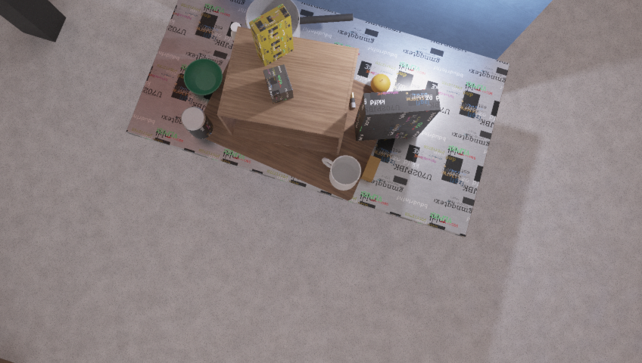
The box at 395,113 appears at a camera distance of 1.19 meters.
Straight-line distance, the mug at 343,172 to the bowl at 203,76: 0.55 meters.
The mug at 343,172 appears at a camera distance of 1.43 meters.
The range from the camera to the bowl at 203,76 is 1.48 meters.
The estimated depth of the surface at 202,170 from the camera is 2.21 meters.
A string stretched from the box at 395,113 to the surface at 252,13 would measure 0.62 meters.
